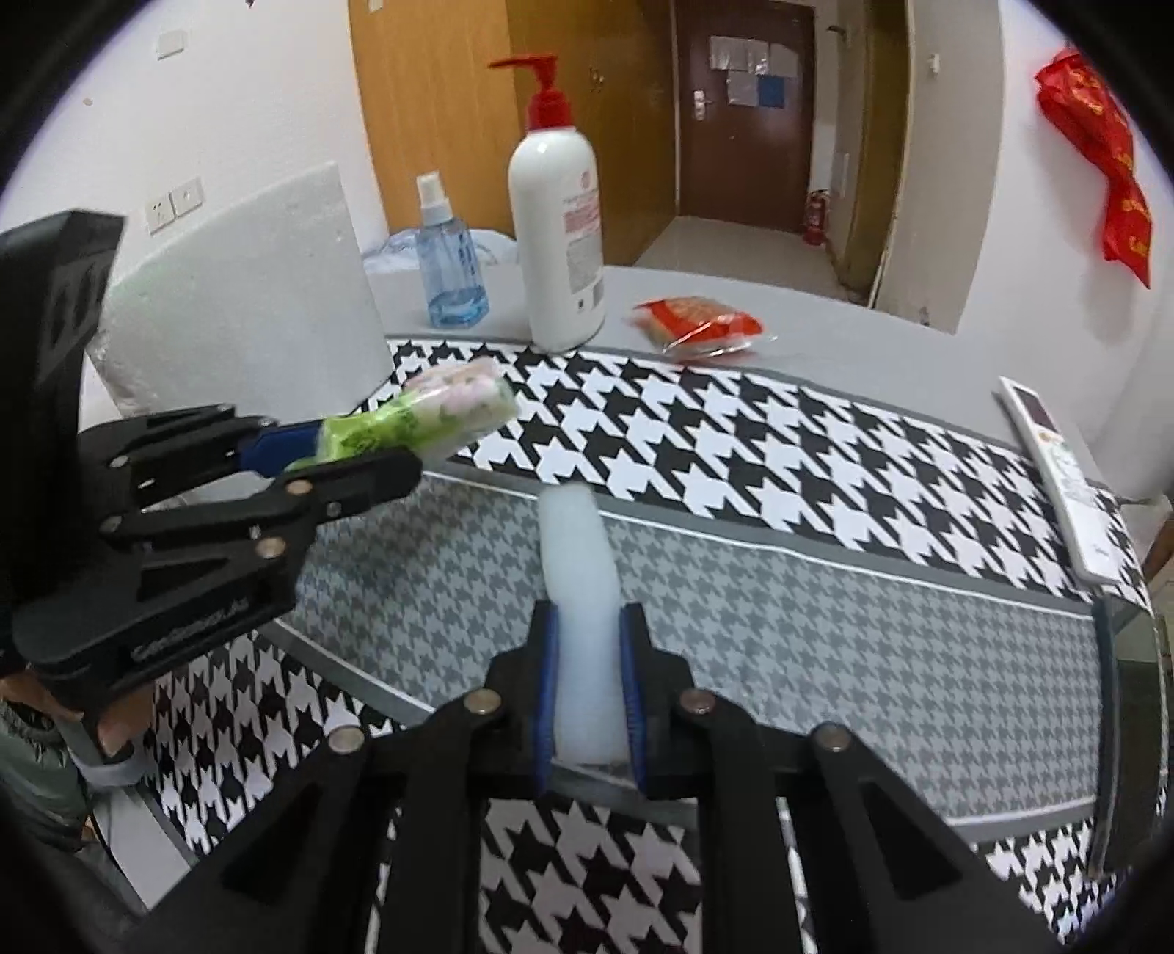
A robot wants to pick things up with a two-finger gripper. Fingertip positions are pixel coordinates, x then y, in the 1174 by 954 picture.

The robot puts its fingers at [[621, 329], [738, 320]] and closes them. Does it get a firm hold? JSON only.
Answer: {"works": false, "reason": "blocked"}

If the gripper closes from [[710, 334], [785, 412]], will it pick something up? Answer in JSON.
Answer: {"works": false, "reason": "finger_hits_object"}

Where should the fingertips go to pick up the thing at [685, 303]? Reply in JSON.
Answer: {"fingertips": [[649, 355], [773, 341]]}

